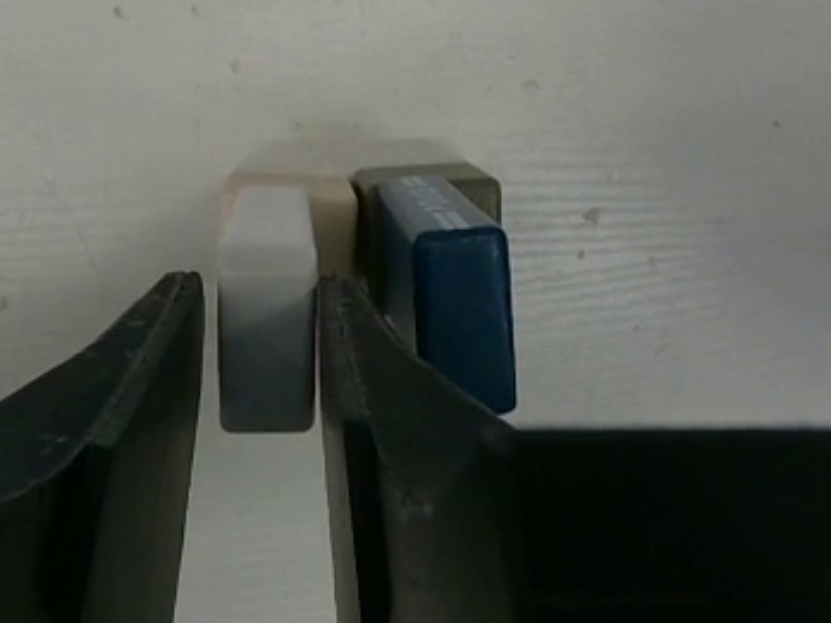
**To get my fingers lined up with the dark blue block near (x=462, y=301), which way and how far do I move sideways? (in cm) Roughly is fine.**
right 3 cm

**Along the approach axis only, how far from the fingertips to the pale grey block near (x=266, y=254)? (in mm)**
about 9 mm

